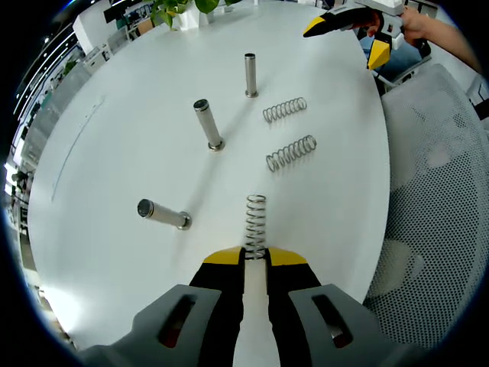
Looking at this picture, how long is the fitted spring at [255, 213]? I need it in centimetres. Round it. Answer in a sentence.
I'd put the fitted spring at [255, 213] at 5cm.
